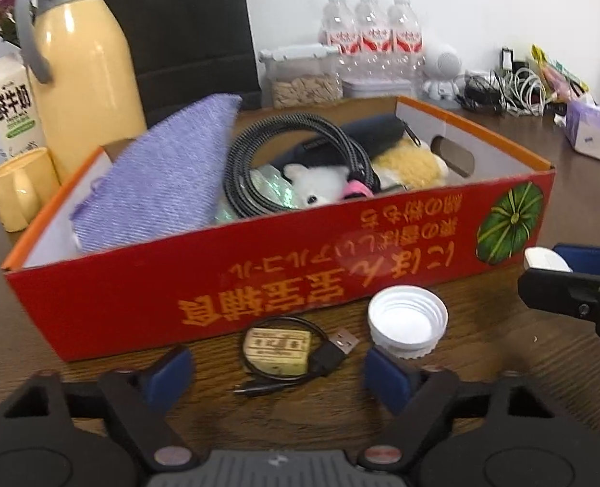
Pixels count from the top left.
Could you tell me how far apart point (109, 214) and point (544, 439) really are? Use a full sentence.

As the crow flies, point (109, 214) to point (544, 439) is 22cm.

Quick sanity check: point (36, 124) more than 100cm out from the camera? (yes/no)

no

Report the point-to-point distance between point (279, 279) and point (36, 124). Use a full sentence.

The distance of point (279, 279) from point (36, 124) is about 50cm.

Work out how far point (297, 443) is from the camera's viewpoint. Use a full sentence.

The distance from the camera to point (297, 443) is 14cm.

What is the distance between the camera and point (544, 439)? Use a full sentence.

Seen from the camera, point (544, 439) lies at a depth of 5cm.

